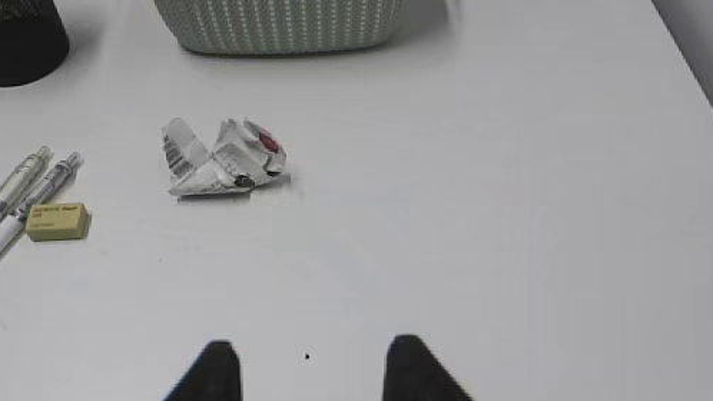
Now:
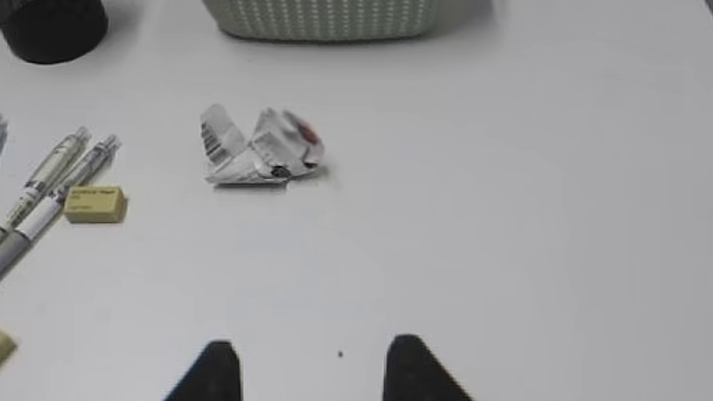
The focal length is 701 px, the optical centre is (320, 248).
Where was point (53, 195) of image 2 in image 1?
[15, 214]
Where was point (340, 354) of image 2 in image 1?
[306, 357]
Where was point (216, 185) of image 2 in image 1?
[180, 197]
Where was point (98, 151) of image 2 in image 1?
[60, 168]
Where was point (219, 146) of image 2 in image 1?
[182, 159]
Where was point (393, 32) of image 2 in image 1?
[351, 43]
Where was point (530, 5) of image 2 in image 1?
[485, 13]
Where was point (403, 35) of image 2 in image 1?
[361, 45]
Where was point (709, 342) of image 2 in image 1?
[672, 330]
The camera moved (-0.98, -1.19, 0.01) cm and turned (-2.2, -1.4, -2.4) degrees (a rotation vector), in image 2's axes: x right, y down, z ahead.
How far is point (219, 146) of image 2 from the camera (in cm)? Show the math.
Same point in image 1: (182, 159)
Lens distortion: small
Corrected for the turn = (182, 159) rotated by (2.2, 1.4, 2.4) degrees = (203, 127)
Disparity in y = 127 - 146 = -19 px
Pixels from centre = 127 - 248 = -121 px
Depth = (focal length · move down - pixels from centre · move ahead) / disparity = (701 · (-1.19) - (-121) · 0.01) / (-19) = (-834.19 - (-1.21)) / (-19) = -832.98 / (-19) = 43.8 cm
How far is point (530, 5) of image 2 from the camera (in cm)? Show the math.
Same point in image 1: (485, 13)
Lens distortion: small
Corrected for the turn = (485, 13) rotated by (2.2, 1.4, 2.4) degrees = (516, -11)
Disparity in y = -11 - 5 = -16 px
Pixels from centre = -11 - 248 = -259 px
Depth = (focal length · move down - pixels from centre · move ahead) / disparity = (701 · (-1.19) - (-259) · 0.01) / (-16) = (-834.19 - (-2.59)) / (-16) = -831.6 / (-16) = 52.0 cm
